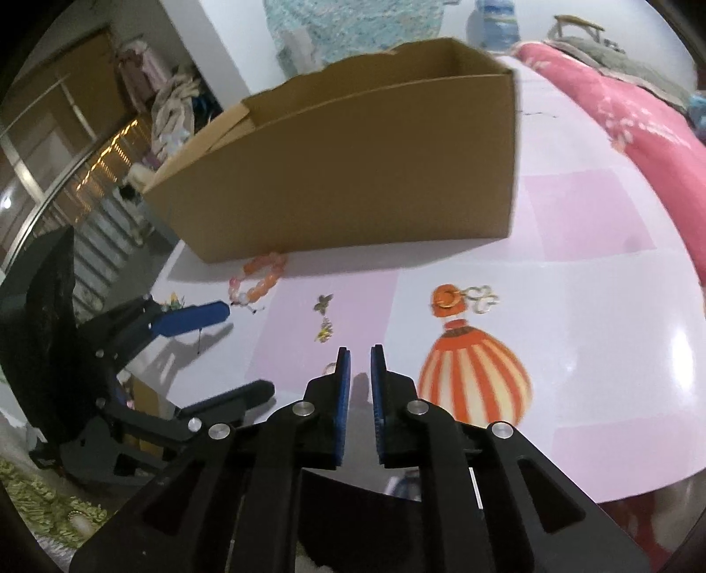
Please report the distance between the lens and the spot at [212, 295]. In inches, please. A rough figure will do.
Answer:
About 9 in.
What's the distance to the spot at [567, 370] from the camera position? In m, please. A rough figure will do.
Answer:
About 0.11 m.
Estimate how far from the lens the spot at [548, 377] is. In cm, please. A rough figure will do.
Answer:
About 11 cm.
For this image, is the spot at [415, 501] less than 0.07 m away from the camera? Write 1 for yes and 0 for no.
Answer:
0
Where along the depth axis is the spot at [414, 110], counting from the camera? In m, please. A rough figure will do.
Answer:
About 0.10 m.
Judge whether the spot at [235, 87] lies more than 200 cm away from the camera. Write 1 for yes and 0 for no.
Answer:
0
